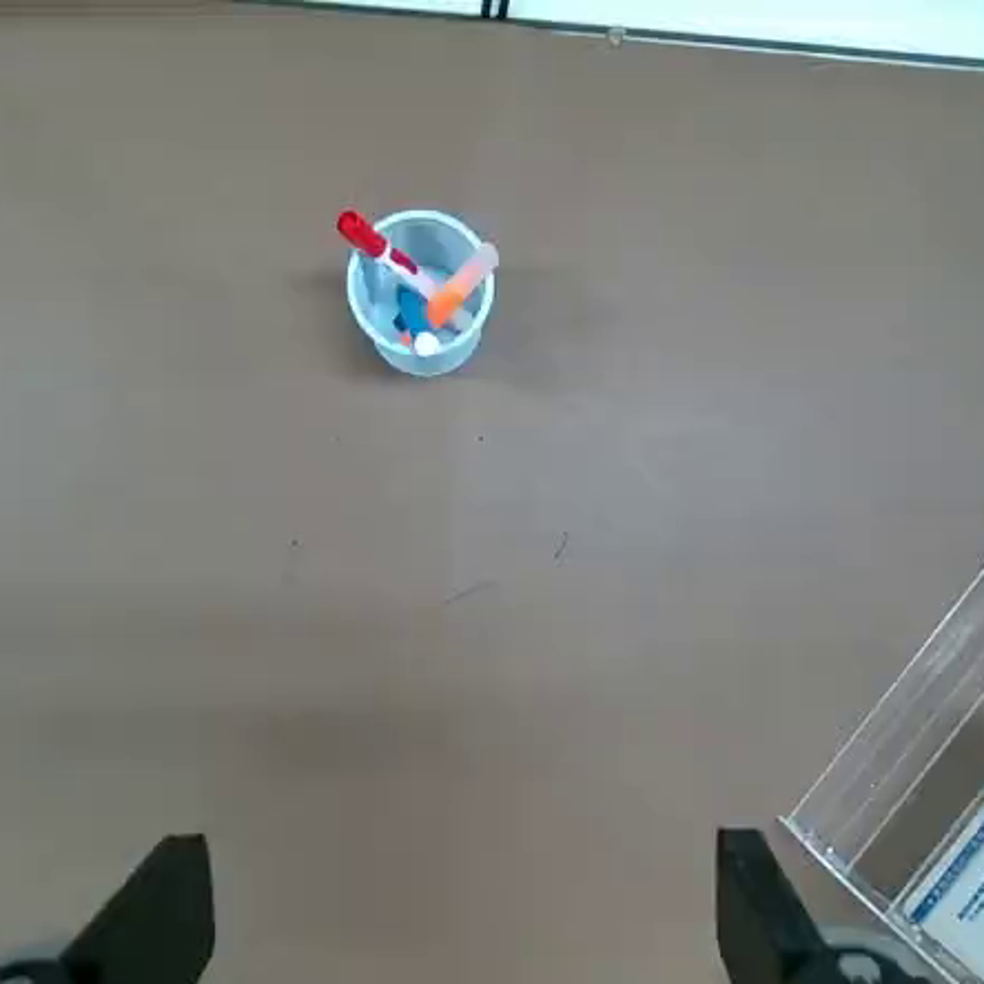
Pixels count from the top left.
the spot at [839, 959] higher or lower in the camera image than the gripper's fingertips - lower
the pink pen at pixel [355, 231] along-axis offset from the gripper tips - 36.6 cm
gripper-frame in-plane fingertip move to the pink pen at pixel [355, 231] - left by 8.8 cm, then up by 19.0 cm
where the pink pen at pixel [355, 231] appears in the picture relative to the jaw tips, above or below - above
